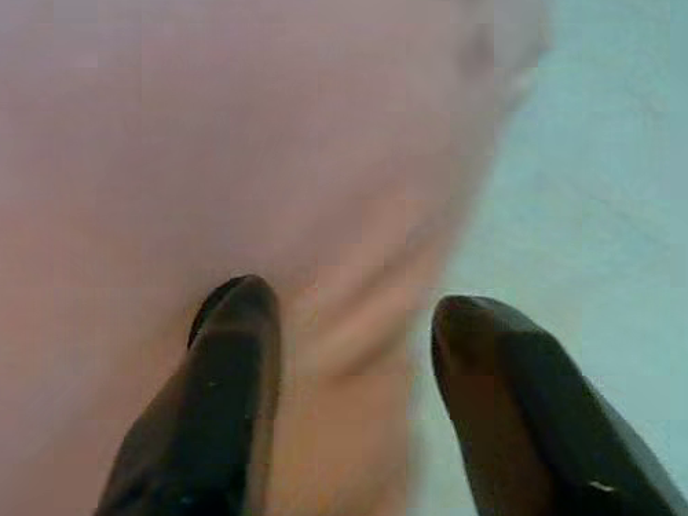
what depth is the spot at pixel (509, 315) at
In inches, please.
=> 3.5 in
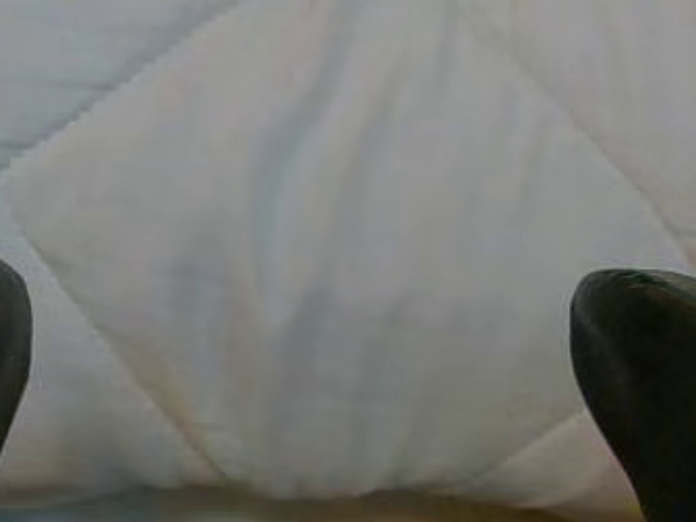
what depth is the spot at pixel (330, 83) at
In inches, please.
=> 6.7 in
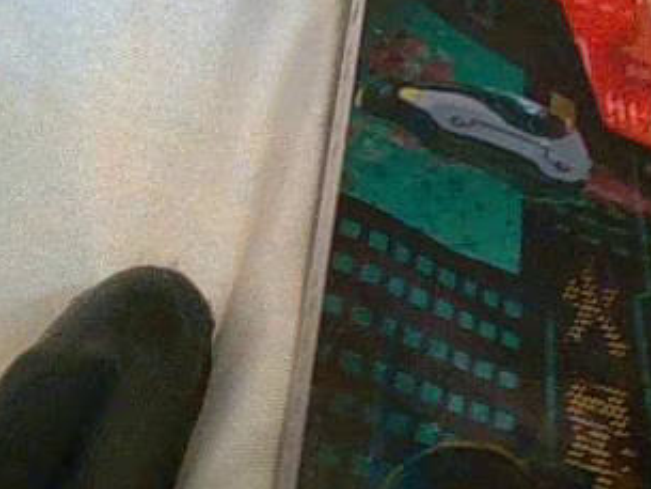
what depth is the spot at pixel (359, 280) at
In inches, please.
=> 3.8 in
